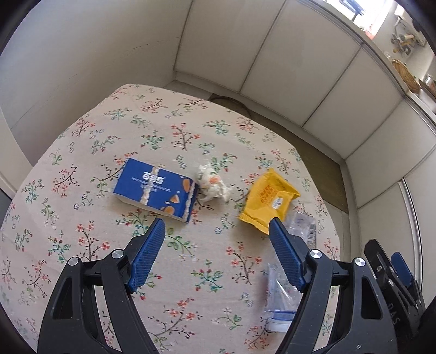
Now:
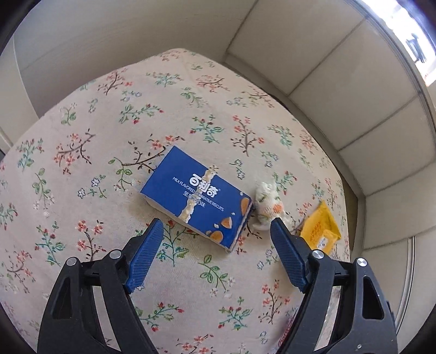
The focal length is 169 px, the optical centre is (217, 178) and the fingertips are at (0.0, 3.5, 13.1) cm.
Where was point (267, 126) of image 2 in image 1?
[202, 124]
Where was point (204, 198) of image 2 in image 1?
[155, 185]
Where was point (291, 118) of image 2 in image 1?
[226, 111]
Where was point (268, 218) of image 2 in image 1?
[208, 189]
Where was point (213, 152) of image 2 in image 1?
[159, 156]
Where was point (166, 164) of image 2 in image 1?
[126, 171]
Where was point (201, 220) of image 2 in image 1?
[155, 201]
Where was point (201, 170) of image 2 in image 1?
[149, 168]
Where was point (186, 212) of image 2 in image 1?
[144, 198]
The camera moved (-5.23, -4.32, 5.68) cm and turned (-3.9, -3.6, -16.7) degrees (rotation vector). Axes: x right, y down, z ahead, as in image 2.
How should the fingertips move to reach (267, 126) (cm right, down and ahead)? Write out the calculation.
Match in image 1: (202, 124)
Lens distortion: too large to triangulate
Depth ≈ 23.6 cm
Right of the camera ≈ 7.4 cm
Down from the camera ≈ -7.7 cm
From the fingertips = (right, down, depth) - fingertips = (7.4, -7.7, 23.6) - (0.0, 3.5, 13.1) = (7.4, -11.2, 10.5) cm
Between the fingers? no
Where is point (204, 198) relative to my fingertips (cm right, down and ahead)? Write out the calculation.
Match in image 1: (155, 185)
Lens distortion: small
Without the rotation = (155, 185) rotated by (3.9, 3.6, 16.7) degrees = (169, 157)
Parallax in y = 157 - 198 = -41 px
Pixels from centre = 157 - 178 = -21 px
Depth = (focal length × move down - pixels from centre × move ahead) / parallax = (169 × (-4.32) - (-21) × 5.68) / (-41) = (-730.08 - (-119.28)) / (-41) = -610.8 / (-41) = 14.9 cm
Right of the camera = (x - centre x) × depth / focal length = (204 - 217) × 14.9 / 169 = -1.1 cm
Down from the camera = (y - centre y) × depth / focal length = (198 - 178) × 14.9 / 169 = 1.8 cm
From the fingertips = (right, down, depth) - fingertips = (-1.1, 1.8, 14.9) - (0.0, 3.5, 13.1) = (-1.1, -1.7, 1.8) cm
Between the fingers? no
